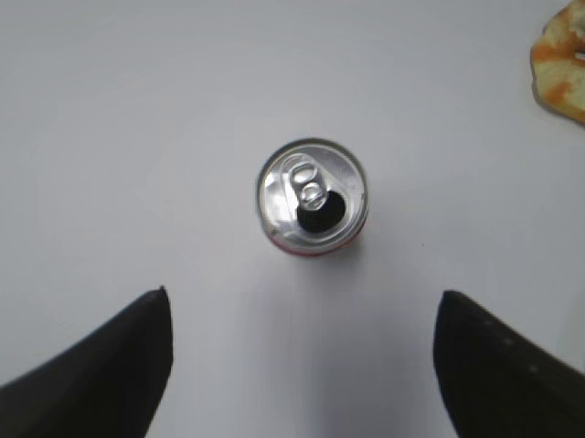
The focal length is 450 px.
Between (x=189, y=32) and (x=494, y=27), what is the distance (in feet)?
0.776

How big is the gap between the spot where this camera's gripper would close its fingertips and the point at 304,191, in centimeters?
9.0

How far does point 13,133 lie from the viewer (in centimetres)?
34.3

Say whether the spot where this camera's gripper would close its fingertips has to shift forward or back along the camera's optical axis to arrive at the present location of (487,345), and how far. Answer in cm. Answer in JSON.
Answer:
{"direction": "back", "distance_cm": 3.0}

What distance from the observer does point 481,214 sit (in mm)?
334

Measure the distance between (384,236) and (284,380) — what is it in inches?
4.96

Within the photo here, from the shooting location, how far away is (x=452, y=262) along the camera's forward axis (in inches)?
12.98

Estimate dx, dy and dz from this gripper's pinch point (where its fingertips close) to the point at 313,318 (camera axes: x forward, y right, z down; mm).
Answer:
(206, 13, 52)

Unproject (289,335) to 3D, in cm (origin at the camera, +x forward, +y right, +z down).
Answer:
(32.5, -0.2, 9.5)

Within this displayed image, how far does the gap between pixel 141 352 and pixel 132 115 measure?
0.915 ft

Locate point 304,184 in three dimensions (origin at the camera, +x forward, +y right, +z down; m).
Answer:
(0.202, 0.006, -0.009)

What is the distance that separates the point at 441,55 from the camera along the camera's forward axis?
349mm

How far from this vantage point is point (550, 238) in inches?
13.05

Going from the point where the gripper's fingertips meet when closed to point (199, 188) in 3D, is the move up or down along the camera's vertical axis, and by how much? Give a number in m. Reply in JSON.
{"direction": "up", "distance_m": 0.044}

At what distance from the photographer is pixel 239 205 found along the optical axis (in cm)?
33.6

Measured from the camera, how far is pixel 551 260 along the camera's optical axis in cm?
33.0

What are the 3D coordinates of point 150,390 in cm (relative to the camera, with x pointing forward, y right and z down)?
(10.5, -3.3, 4.3)

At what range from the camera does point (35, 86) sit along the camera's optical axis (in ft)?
1.141

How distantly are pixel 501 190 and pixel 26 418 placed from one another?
335mm

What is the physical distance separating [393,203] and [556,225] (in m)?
0.119

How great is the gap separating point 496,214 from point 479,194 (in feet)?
0.063

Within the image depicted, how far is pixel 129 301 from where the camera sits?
32.9cm
